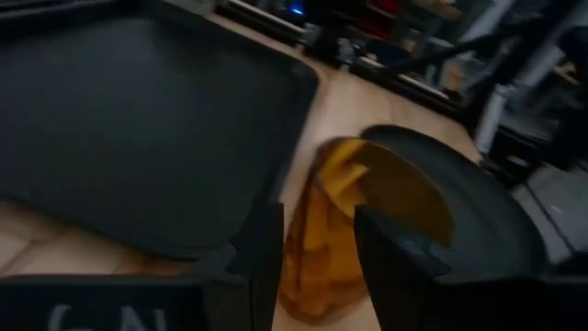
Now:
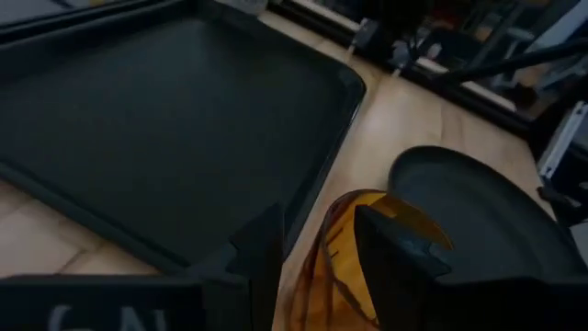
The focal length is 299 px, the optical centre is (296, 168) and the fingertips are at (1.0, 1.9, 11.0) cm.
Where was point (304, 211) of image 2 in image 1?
[274, 196]
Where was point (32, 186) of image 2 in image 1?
out of view
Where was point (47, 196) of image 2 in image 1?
out of view
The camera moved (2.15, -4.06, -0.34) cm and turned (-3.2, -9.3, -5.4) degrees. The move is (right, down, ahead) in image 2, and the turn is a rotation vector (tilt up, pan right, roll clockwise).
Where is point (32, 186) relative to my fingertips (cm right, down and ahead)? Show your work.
Same point in image 1: out of view, so can't triangulate
Depth ~ 23.5 cm
Right of the camera ~ -21.1 cm
Down from the camera ~ 1.4 cm
From the fingertips = (right, down, depth) - fingertips = (-21.1, 1.4, 23.5) - (1.0, 1.9, 11.0) = (-22.1, -0.5, 12.5) cm
Between the fingers? no
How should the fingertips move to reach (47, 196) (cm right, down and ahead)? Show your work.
Same point in image 1: out of view, so can't triangulate
Depth ~ 23.4 cm
Right of the camera ~ -19.8 cm
Down from the camera ~ 2.2 cm
From the fingertips = (right, down, depth) - fingertips = (-19.8, 2.2, 23.4) - (1.0, 1.9, 11.0) = (-20.8, 0.3, 12.4) cm
Between the fingers? no
